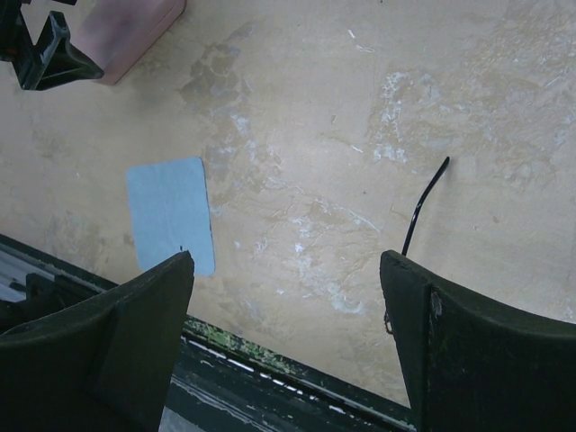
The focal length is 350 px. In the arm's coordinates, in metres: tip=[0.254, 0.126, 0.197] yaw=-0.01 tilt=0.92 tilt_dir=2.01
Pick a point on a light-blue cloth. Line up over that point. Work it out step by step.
Light-blue cloth: pixel (166, 191)
Going straight down, the gripper lands at: (397, 222)
Offset right in the picture ≈ -0.277 m
Offset up in the picture ≈ 0.027 m
Picture right, in the arm's axes = (cos(yaw), sin(yaw)) = (cos(-0.01), sin(-0.01)) = (1.000, -0.010)
Picture up, in the arm's axes = (-sin(yaw), cos(yaw)) = (0.010, 1.000)
Move = offset right × picture right + offset up × picture up = -0.277 × (1.000, -0.010) + 0.027 × (0.010, 1.000) = (-0.277, 0.030) m
New position = tip + move = (0.254, 0.126) + (-0.277, 0.030) = (-0.023, 0.156) m
Length of the move = √((-0.277)² + 0.030²) = 0.279 m
Lined up to begin with (within 0.02 m)? 0.279 ≥ 0.02, so no
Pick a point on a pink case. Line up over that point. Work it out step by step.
Pink case: pixel (121, 29)
Going straight down, the gripper lands at: (397, 222)
Offset right in the picture ≈ -0.299 m
Offset up in the picture ≈ 0.209 m
Picture right, in the arm's axes = (cos(yaw), sin(yaw)) = (cos(-0.01), sin(-0.01)) = (1.000, -0.010)
Picture up, in the arm's axes = (-sin(yaw), cos(yaw)) = (0.010, 1.000)
Move = offset right × picture right + offset up × picture up = -0.299 × (1.000, -0.010) + 0.209 × (0.010, 1.000) = (-0.297, 0.212) m
New position = tip + move = (0.254, 0.126) + (-0.297, 0.212) = (-0.043, 0.338) m
Length of the move = √((-0.297)² + 0.212²) = 0.365 m
Lined up to begin with (within 0.02 m)? 0.365 ≥ 0.02, so no
